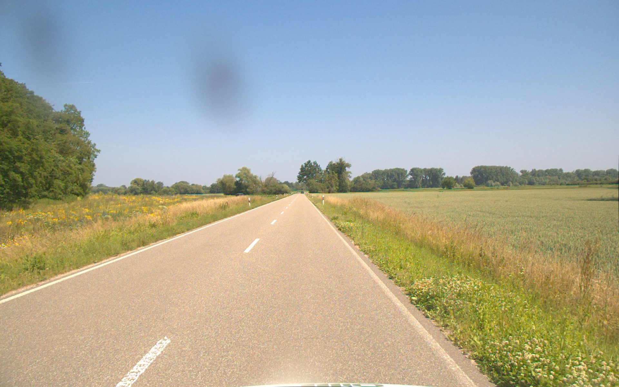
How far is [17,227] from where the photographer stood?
36.1m

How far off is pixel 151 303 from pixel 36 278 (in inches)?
133

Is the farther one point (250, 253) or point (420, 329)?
point (250, 253)

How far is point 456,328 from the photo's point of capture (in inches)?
232

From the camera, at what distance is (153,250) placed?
1406cm

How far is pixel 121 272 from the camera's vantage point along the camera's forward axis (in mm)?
10018

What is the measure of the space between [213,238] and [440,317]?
12244mm

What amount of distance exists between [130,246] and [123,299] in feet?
22.9

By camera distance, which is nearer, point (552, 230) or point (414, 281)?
point (414, 281)

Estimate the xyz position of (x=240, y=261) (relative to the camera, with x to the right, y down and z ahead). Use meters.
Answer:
(-1.63, 1.50, 11.50)

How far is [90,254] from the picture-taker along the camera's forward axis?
40.2 feet

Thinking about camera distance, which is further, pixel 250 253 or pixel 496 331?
pixel 250 253

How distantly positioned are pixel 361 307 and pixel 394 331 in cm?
131

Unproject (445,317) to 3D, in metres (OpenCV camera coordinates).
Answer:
(1.60, 1.48, 6.38)

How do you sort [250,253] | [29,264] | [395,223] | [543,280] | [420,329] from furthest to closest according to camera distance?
[395,223], [250,253], [29,264], [543,280], [420,329]

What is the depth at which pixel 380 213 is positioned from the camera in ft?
82.8

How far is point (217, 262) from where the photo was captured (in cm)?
1161

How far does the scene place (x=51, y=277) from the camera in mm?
9559

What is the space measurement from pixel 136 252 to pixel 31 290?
5.24 m

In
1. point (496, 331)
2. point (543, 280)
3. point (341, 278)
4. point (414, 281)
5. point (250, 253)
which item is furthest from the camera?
point (250, 253)

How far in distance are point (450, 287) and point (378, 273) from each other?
2.95 meters

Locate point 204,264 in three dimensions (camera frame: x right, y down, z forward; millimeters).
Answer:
(-2363, 1516, 11204)

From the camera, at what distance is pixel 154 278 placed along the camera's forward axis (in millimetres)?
9295
